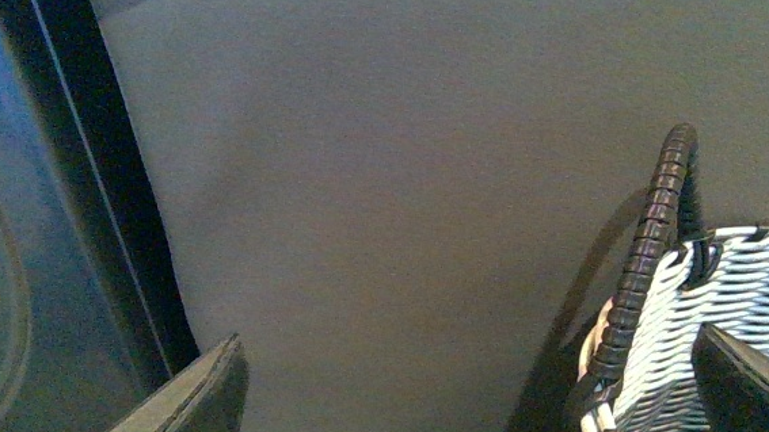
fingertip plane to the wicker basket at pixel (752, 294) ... 18.2 centimeters
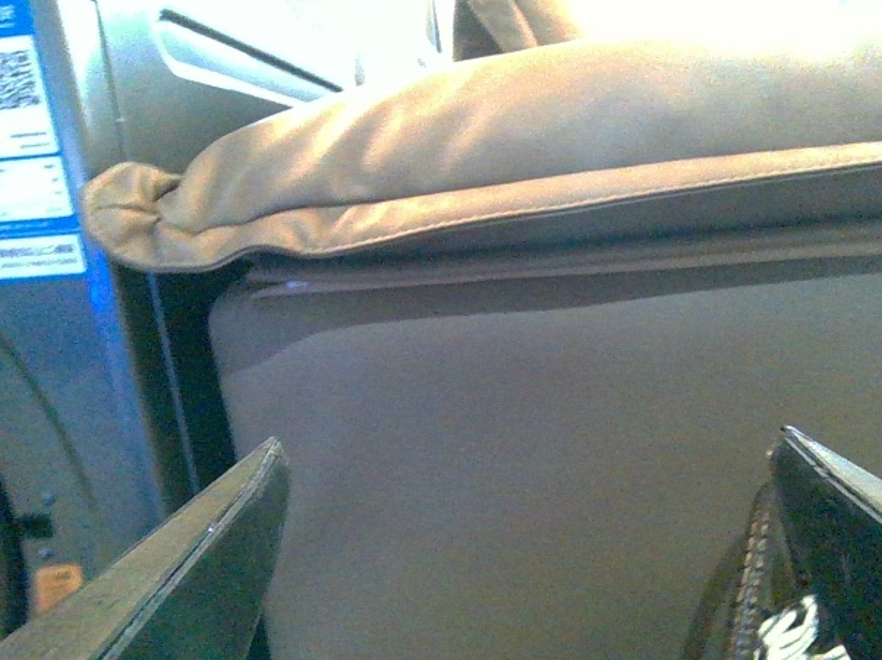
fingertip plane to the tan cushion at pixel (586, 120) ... 19.2 centimeters
